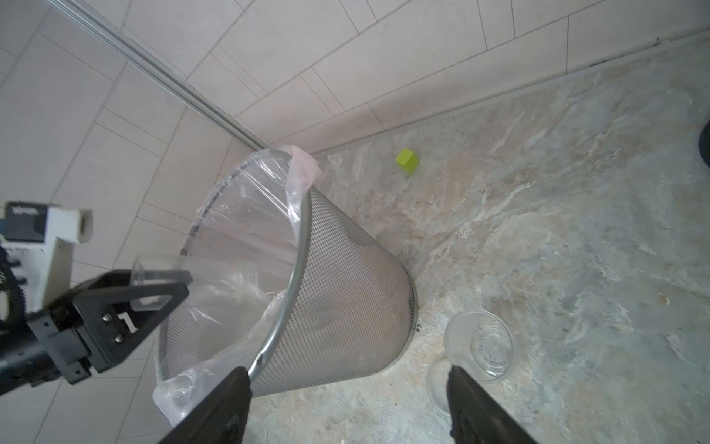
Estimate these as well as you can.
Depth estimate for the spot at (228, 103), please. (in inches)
25.3in
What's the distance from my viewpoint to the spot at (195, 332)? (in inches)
12.7in
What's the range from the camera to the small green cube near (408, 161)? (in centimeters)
48.8cm
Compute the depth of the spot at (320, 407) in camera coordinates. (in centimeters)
46.1cm
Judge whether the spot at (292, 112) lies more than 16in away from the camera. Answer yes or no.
yes
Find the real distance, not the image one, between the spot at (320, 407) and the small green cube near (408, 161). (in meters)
0.465m
